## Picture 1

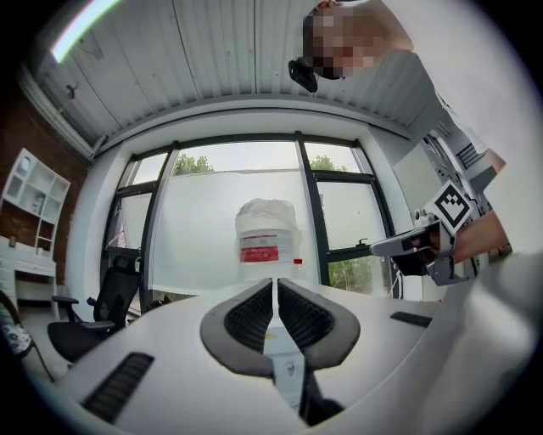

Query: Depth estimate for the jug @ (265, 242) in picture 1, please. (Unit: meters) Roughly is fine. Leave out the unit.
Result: 0.5
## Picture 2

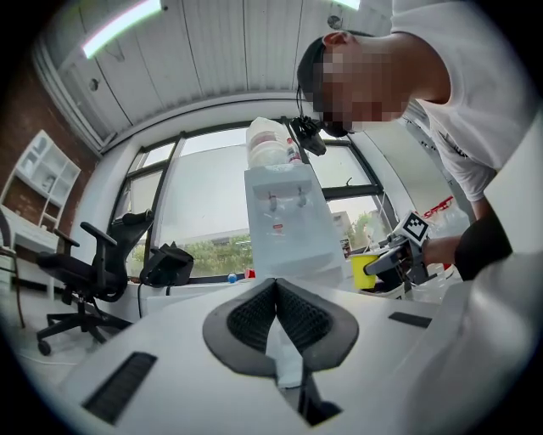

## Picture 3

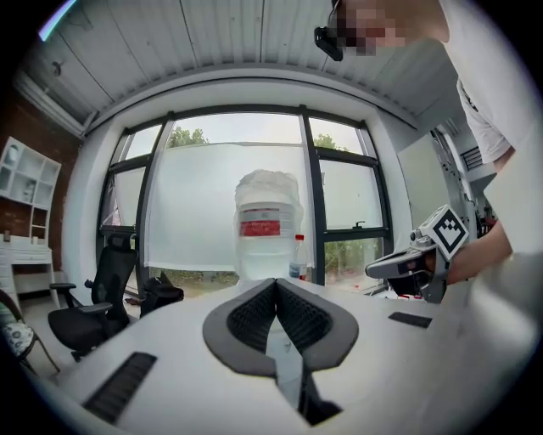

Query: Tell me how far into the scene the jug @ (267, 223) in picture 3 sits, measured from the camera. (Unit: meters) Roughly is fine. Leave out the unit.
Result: 0.4
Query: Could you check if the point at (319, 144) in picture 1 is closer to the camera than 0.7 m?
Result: No
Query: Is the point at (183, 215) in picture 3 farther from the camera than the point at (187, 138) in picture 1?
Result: No
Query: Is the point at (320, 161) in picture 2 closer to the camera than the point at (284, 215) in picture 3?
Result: No
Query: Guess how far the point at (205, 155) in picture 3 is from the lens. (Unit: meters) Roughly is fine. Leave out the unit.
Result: 1.1
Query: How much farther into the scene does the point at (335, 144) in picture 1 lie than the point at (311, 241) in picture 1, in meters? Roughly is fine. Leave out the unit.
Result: 0.5
